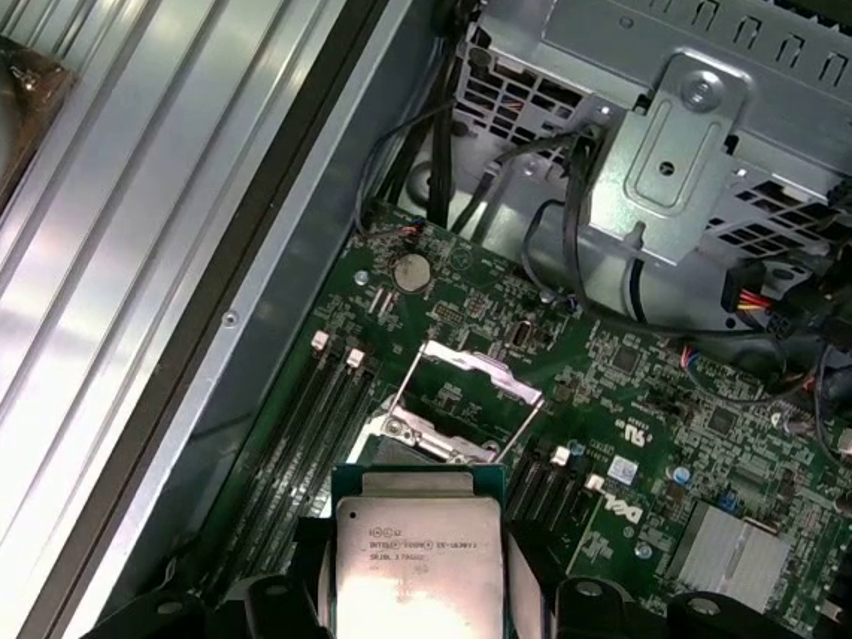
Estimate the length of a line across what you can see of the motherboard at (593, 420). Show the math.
Real span ≈ 28.8 cm
Endpoints: (268, 398), (813, 436)
Apparent span = √((813 − 268)² + (436 − 398)²) = 546 px
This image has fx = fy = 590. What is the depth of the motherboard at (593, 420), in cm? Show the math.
Distance from the camera = focal length × real span / apparent span = 590 × 28.8 / 546 = 31.1 cm
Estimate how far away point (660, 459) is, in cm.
30.9
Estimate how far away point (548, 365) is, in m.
0.32
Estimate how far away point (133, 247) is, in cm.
35.8
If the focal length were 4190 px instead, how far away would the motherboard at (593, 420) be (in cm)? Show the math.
Distance from the camera = focal length × real span / apparent span = 4190 × 28.8 / 546 = 221.0 cm
